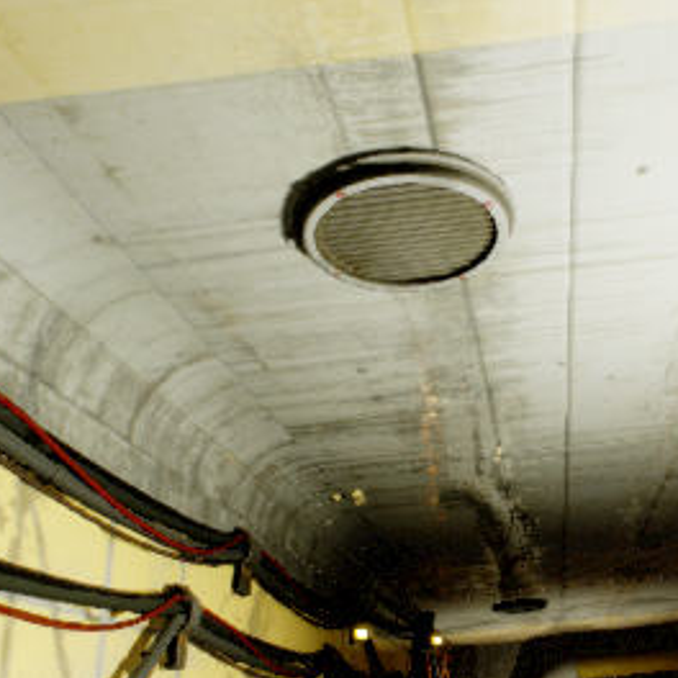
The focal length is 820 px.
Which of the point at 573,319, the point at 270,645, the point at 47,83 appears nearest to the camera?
the point at 47,83

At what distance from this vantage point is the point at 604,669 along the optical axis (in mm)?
14858

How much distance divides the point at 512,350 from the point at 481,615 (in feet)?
31.5

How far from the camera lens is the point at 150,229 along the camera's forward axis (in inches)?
130

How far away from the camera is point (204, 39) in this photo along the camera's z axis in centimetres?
247

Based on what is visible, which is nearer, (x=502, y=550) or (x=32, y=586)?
(x=32, y=586)

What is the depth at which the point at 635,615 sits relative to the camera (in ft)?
45.5

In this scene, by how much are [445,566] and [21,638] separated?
655 cm

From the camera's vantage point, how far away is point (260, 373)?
4442mm

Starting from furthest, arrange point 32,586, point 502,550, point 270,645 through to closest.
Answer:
1. point 502,550
2. point 270,645
3. point 32,586

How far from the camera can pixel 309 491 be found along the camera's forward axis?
618cm

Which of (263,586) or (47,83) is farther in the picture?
(263,586)

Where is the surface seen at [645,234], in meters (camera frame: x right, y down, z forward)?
(1.29, -0.43, 3.26)

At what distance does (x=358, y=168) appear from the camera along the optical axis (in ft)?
9.46

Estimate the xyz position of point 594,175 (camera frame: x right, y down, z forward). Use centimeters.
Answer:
(95, -60, 293)

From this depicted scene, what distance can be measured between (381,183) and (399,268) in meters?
0.60

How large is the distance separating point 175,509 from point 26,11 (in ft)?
8.28

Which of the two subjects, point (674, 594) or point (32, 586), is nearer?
point (32, 586)

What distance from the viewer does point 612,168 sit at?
2.89 m

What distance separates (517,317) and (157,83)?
198 cm

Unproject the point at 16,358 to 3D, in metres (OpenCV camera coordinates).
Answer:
(-1.15, 0.09, 3.37)

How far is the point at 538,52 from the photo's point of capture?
2430 millimetres

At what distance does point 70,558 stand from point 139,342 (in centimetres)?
98
